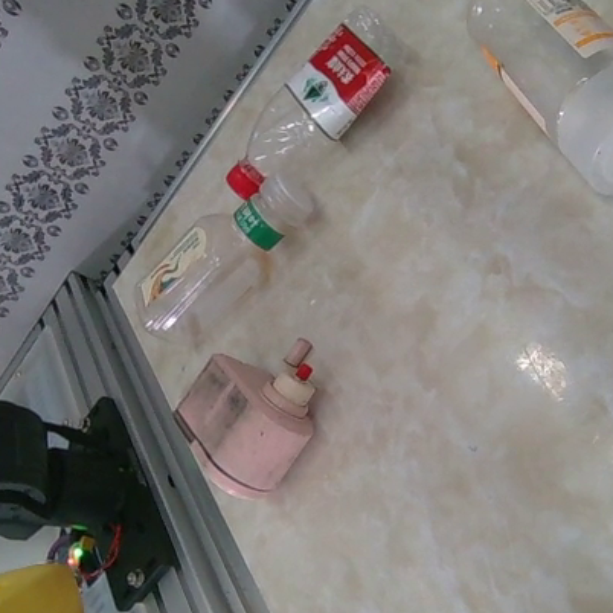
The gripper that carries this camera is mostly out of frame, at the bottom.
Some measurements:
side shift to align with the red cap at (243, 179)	4.0 in to the left
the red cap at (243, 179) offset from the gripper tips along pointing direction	17.0 in
